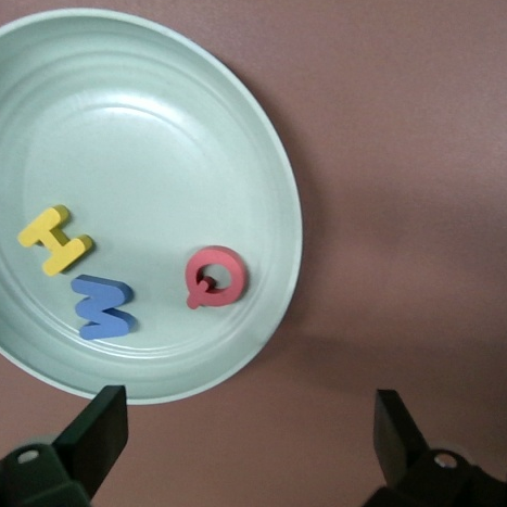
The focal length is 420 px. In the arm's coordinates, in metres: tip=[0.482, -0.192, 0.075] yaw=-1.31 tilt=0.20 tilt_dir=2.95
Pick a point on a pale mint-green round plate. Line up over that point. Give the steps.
Pale mint-green round plate: pixel (92, 111)
Spot straight below the gripper: (266, 346)
Offset right in the picture ≈ -0.090 m
Offset up in the picture ≈ 0.117 m
Picture right, in the arm's axes = (cos(yaw), sin(yaw)) = (cos(-1.31), sin(-1.31)) = (0.258, -0.966)
Picture up, in the arm's axes = (-sin(yaw), cos(yaw)) = (0.966, 0.258)
Move = offset right * picture right + offset up * picture up = -0.090 * (0.258, -0.966) + 0.117 * (0.966, 0.258) = (0.090, 0.117) m
New position = tip + move = (0.482, -0.192) + (0.090, 0.117) = (0.572, -0.075) m
Length of the move = sqrt(0.090^2 + 0.117^2) = 0.148 m
Lined up before the move (within 0.02 m)? 0.148 >= 0.02, so no
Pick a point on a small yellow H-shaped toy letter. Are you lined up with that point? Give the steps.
Small yellow H-shaped toy letter: pixel (43, 230)
Spot straight below the gripper: (266, 346)
Offset right in the picture ≈ -0.123 m
Offset up in the picture ≈ 0.057 m
Picture right, in the arm's axes = (cos(yaw), sin(yaw)) = (cos(-1.31), sin(-1.31)) = (0.258, -0.966)
Picture up, in the arm's axes = (-sin(yaw), cos(yaw)) = (0.966, 0.258)
Move = offset right * picture right + offset up * picture up = -0.123 * (0.258, -0.966) + 0.057 * (0.966, 0.258) = (0.023, 0.134) m
New position = tip + move = (0.482, -0.192) + (0.023, 0.134) = (0.505, -0.058) m
Length of the move = sqrt(0.023^2 + 0.134^2) = 0.136 m
Lined up (within 0.02 m)? 0.136 >= 0.02, so no
